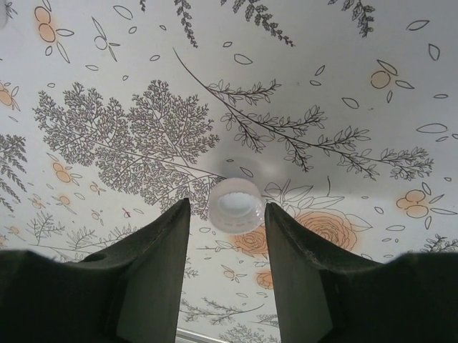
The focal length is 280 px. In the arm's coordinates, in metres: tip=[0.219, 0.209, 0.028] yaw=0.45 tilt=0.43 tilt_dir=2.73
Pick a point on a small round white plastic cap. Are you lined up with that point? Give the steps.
Small round white plastic cap: pixel (235, 205)
Going straight down, the gripper lands at: (228, 203)
Offset right in the picture ~ 0.003 m
Offset up in the picture ~ -0.001 m
Picture right, in the arm's axes = (cos(yaw), sin(yaw)) = (cos(0.45), sin(0.45)) = (0.900, 0.435)
Picture up, in the arm's axes = (-sin(yaw), cos(yaw)) = (-0.435, 0.900)
Move = offset right * picture right + offset up * picture up = 0.003 * (0.900, 0.435) + (-0.001) * (-0.435, 0.900) = (0.003, 0.000) m
New position = tip + move = (0.219, 0.209) + (0.003, 0.000) = (0.222, 0.209) m
Distance to move = sqrt(0.003**2 + 0.000**2) = 0.003 m
Lined up (within 0.02 m)? 0.003 < 0.02, so yes
